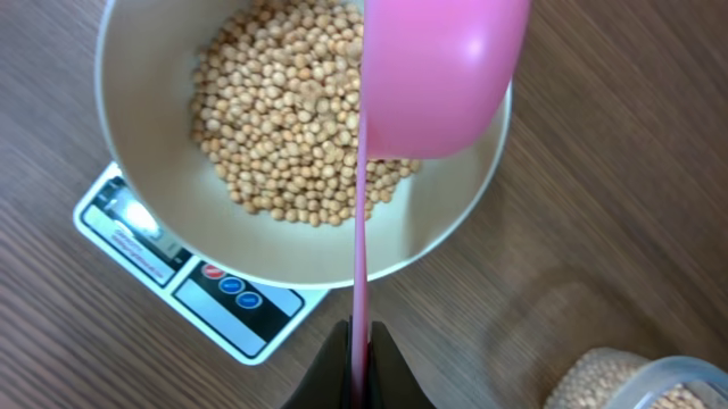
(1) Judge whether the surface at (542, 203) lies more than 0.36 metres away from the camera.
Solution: No.
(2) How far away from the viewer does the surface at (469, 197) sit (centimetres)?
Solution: 16.1 centimetres.
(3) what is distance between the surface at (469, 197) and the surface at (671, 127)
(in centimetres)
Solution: 22.8 centimetres.
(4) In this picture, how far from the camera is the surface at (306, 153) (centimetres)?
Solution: 19.6 centimetres.
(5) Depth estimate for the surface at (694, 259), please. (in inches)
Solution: 11.2 inches.
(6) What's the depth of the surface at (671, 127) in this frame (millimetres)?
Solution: 277 millimetres.
